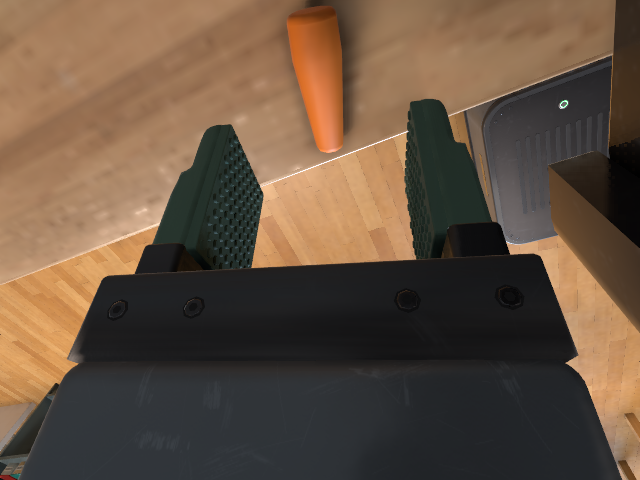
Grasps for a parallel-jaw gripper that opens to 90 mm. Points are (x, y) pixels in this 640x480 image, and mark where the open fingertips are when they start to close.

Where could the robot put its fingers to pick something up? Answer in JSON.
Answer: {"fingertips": [[282, 87], [364, 81]]}

